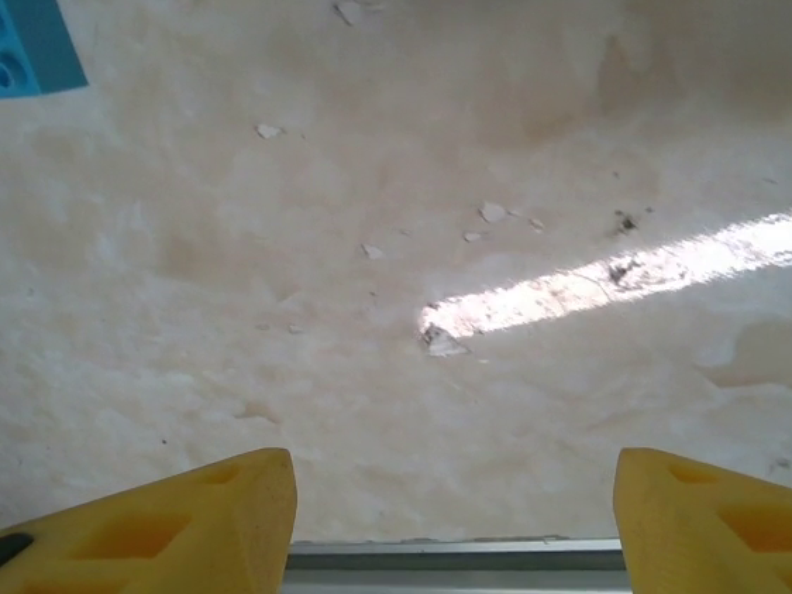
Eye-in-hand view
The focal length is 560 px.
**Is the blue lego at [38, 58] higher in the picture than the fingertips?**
yes

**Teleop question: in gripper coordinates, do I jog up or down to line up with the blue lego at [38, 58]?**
up

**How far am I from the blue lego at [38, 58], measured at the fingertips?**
~20.0 cm

